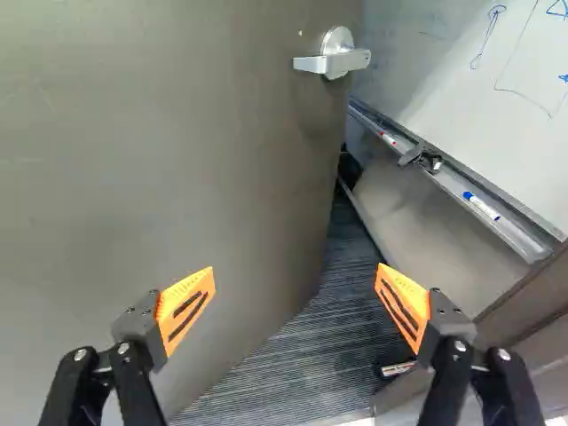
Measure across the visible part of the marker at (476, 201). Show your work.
Physical size ≈ 11.4 cm
Opposite edges: (464, 192), (498, 218)
Size in the image = √((498 − 464)² + (218 − 192)²) = 43 px
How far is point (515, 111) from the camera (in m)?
0.52
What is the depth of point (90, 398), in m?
0.10
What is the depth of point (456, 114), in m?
0.68
